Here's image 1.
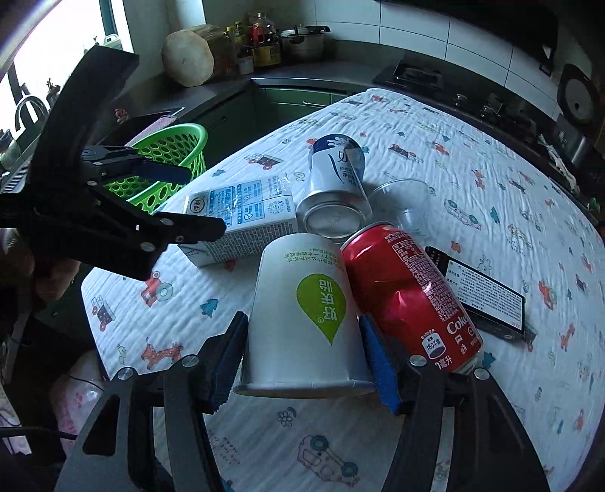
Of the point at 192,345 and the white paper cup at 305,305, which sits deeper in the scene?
The point at 192,345.
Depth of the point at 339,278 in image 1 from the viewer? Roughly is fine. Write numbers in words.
Eleven centimetres.
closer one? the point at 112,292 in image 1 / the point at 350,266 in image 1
The point at 350,266 in image 1.
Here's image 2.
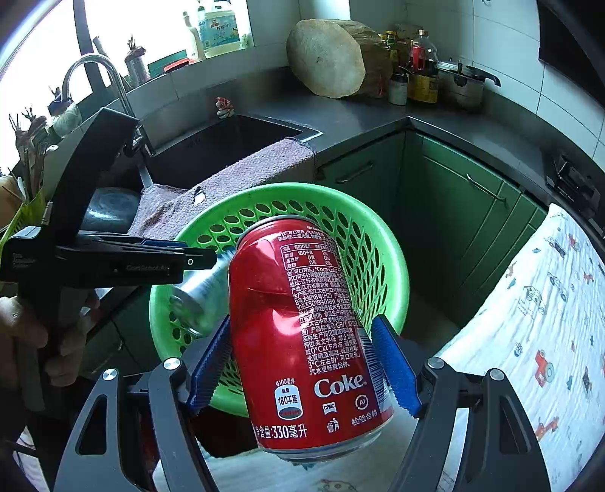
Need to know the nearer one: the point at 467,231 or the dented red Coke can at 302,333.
The dented red Coke can at 302,333.
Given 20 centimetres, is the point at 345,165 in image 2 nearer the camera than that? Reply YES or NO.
NO.
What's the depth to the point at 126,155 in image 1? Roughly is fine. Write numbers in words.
Fifteen centimetres.
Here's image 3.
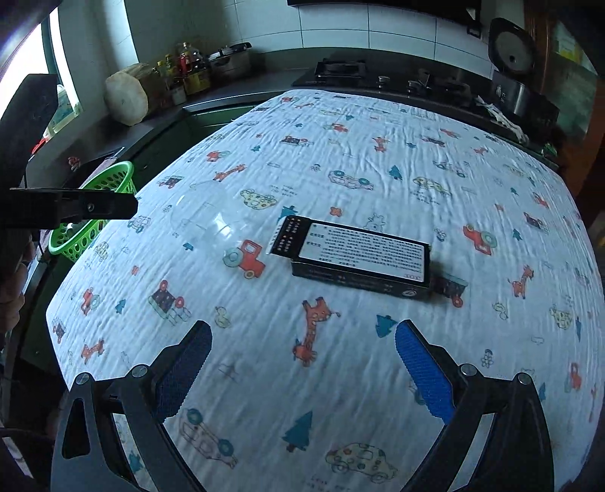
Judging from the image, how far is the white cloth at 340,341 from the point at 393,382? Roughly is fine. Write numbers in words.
Five centimetres.
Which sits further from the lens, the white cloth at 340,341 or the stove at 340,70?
The stove.
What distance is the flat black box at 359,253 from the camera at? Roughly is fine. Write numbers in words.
Seventeen centimetres.
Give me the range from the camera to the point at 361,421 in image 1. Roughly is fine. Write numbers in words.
Thirteen centimetres.
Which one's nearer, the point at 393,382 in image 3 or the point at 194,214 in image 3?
The point at 393,382 in image 3.
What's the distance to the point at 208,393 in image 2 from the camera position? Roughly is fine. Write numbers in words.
Seven centimetres.
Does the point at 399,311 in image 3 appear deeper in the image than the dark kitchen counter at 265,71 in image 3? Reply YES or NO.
NO.
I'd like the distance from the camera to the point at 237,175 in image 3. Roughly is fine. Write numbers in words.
Twenty-nine centimetres.
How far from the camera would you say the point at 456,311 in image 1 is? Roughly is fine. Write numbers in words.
Eleven centimetres.
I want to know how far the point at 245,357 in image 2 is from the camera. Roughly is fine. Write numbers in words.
Nine centimetres.
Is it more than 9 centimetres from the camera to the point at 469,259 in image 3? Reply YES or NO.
YES.
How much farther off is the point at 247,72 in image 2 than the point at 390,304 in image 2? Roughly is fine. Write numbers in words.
Forty-three centimetres.
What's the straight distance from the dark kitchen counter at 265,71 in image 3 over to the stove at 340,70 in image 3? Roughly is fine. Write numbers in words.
Forty-nine centimetres.
